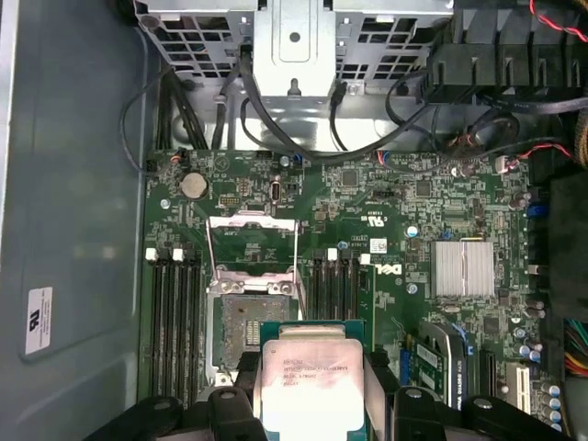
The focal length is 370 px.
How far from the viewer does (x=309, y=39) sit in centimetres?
21.3

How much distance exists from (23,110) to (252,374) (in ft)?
0.471

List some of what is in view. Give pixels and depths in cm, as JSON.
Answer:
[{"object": "square cpu", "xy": [307, 379], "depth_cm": 14.9}, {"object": "raised cpu cover", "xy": [233, 221], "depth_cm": 24.1}]

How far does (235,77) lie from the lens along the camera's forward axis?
29.3 centimetres

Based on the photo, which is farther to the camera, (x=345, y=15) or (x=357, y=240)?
(x=357, y=240)

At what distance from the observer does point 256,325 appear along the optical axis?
279mm

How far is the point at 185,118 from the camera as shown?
30.2cm

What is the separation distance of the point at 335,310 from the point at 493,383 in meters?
0.129

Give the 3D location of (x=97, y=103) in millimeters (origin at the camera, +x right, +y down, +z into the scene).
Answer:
(-118, -74, 220)

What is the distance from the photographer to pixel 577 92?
0.721 feet

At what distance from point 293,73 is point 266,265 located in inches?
5.61

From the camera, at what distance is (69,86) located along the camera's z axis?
189 millimetres

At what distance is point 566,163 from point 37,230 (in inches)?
12.84

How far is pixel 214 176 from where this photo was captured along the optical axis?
0.955 feet

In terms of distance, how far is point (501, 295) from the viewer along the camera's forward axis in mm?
278

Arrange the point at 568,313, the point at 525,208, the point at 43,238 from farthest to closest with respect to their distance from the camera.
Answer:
the point at 525,208 > the point at 568,313 > the point at 43,238

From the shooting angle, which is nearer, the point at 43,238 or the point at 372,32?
the point at 43,238

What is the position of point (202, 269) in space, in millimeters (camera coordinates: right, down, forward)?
(-70, 35, 285)
